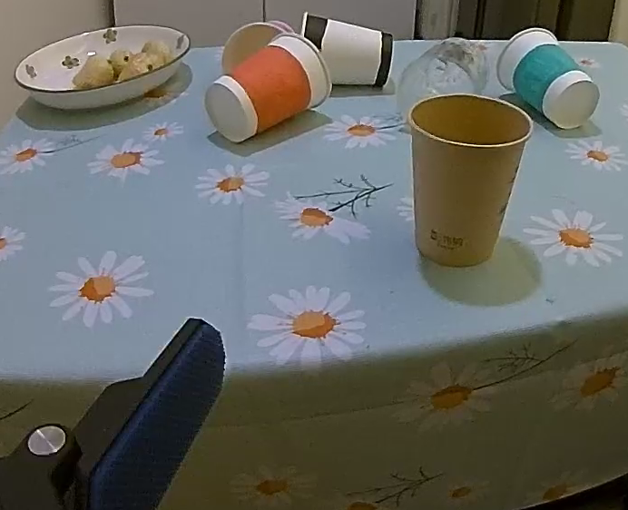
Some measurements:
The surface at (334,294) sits 31.4 cm from the camera.
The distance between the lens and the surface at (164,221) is 37.3 cm.
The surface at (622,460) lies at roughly 41.0 cm from the camera.
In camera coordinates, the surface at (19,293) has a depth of 31.6 cm.
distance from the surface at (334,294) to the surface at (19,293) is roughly 19.7 cm
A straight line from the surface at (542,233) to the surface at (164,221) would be 25.3 cm long.
